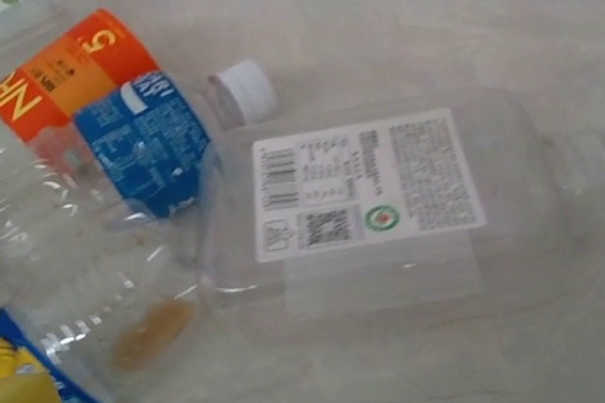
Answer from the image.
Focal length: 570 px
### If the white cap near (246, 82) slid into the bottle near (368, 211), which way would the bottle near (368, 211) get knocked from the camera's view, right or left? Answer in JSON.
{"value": "right"}

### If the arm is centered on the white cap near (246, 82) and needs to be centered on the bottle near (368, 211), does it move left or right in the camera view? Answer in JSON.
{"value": "right"}

